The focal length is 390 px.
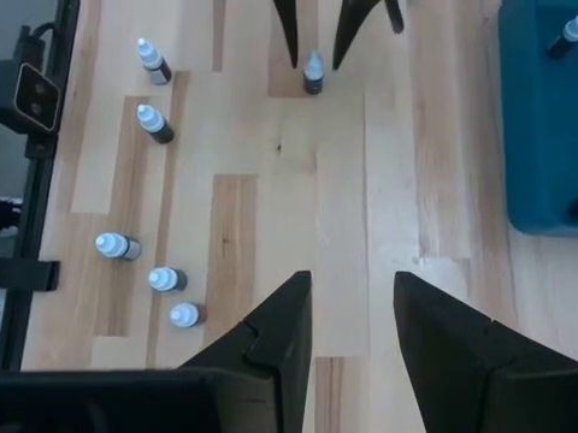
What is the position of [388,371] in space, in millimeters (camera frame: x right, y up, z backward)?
(79, -123, -305)

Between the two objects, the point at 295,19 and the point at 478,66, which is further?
the point at 478,66

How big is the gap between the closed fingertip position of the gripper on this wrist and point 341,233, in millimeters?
225

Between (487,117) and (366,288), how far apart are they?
0.640 feet

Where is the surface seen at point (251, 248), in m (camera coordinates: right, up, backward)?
(-0.031, -0.027, -0.333)

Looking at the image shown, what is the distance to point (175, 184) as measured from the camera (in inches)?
13.73

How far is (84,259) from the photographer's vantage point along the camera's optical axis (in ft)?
1.108

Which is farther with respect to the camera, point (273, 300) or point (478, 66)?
point (478, 66)

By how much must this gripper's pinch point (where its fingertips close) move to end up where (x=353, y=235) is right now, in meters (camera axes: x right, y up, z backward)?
(0.037, 0.003, -0.223)

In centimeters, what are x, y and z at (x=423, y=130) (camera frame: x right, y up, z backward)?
(12.3, 7.9, -34.9)

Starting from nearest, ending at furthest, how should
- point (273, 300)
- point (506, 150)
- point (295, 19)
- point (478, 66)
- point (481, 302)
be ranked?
point (273, 300), point (295, 19), point (481, 302), point (506, 150), point (478, 66)

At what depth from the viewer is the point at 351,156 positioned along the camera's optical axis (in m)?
0.347

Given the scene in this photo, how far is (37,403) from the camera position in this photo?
3.7cm

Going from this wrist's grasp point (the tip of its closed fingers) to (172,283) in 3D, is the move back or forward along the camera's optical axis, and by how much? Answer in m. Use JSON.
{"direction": "forward", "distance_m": 0.189}

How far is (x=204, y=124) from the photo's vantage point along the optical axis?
0.360m

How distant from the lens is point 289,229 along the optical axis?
335mm

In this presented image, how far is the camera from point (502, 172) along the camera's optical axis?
0.337 m

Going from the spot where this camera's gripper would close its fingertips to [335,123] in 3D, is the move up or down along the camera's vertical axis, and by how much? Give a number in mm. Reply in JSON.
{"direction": "up", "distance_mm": 104}

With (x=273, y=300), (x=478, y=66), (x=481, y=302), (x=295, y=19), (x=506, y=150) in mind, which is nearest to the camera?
(x=273, y=300)

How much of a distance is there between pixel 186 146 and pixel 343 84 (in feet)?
0.510

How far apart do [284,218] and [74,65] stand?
0.249 meters

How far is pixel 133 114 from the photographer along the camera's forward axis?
0.366 m

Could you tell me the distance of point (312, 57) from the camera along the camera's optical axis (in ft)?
1.116

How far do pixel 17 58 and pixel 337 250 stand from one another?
311 millimetres

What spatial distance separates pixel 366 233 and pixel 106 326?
0.743ft

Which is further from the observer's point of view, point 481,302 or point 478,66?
point 478,66

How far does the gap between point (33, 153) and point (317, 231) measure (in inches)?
10.23
